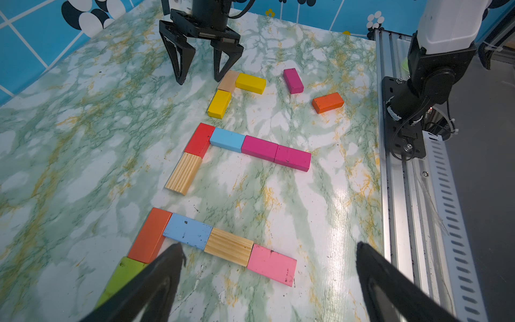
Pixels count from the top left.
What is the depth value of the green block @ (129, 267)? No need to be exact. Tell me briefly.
Looks like 9 inches.
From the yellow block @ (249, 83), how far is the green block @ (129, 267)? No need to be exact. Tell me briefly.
Somewhere around 14 inches.
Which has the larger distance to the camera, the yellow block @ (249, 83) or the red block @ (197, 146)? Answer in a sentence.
I'd go with the yellow block.
